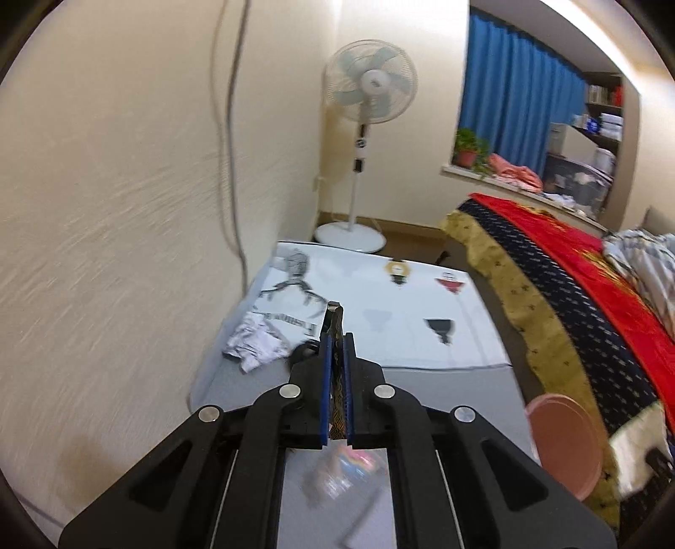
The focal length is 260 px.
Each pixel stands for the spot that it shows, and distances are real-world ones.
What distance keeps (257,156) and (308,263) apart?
267mm

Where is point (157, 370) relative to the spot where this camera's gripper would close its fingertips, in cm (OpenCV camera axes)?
(-16.2, 5.0, 4.9)

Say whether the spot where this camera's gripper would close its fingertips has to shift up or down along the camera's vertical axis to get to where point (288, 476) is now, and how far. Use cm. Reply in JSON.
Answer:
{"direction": "down", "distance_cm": 18.4}

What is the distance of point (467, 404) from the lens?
312mm

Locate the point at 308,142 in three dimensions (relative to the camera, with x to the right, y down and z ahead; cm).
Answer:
(-10.9, -47.9, 84.3)

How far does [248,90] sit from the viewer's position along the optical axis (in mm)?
274

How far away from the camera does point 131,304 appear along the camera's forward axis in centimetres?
14.8

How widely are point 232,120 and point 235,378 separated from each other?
32.3 cm

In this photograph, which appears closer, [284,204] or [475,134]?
[284,204]

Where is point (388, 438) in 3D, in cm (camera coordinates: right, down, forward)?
(1.4, 4.5, 6.0)

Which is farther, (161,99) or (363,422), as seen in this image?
(161,99)

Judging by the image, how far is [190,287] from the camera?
0.242 metres

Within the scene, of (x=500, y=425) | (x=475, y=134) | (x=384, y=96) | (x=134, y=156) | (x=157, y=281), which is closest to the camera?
(x=134, y=156)

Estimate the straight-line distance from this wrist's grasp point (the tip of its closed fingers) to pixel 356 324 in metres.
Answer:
0.320

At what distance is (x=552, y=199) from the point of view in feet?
4.912

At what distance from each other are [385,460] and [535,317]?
1.864ft

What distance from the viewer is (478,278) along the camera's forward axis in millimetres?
900

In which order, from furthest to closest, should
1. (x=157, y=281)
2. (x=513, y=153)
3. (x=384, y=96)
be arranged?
(x=513, y=153) → (x=384, y=96) → (x=157, y=281)

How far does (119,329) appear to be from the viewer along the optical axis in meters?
0.134

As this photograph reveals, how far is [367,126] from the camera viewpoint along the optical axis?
1.137m

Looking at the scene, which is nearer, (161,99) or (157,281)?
(161,99)

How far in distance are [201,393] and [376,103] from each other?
126.6cm

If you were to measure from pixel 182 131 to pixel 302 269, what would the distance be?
411 millimetres

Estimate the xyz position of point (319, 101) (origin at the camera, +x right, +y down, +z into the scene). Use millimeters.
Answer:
(-81, -743, 927)

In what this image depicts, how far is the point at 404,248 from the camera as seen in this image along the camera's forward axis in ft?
4.874

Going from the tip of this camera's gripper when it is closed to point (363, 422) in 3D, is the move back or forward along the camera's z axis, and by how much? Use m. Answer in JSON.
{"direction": "back", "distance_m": 0.066}

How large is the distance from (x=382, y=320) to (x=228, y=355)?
0.880ft
